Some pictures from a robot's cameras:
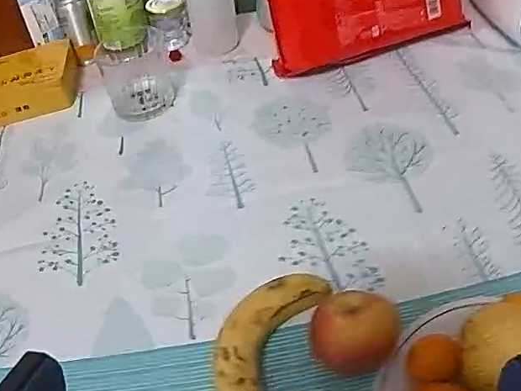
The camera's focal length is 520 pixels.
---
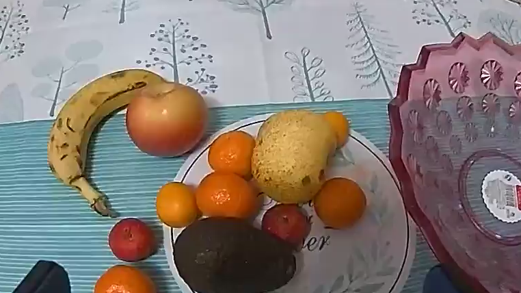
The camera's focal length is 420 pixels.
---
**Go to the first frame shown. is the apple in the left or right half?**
Right

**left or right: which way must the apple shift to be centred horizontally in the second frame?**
Right

